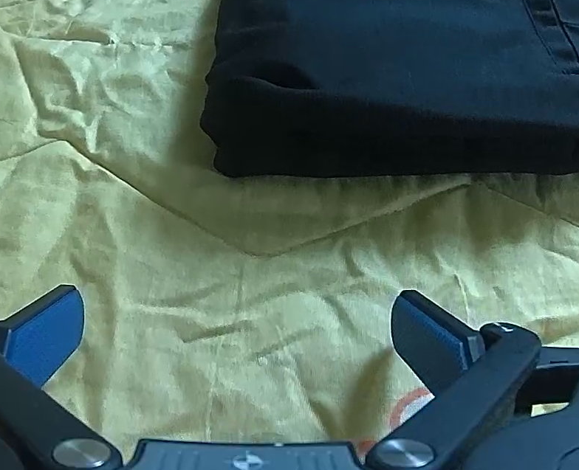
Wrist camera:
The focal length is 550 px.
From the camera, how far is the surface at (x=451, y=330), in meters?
0.120 meters
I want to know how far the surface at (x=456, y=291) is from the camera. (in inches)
7.4 inches
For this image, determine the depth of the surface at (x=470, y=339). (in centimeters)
11.1 centimeters
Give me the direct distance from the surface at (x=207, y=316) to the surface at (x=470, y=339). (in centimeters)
9.3 centimeters
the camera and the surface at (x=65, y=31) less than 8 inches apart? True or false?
false
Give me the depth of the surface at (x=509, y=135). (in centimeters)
20.2 centimeters
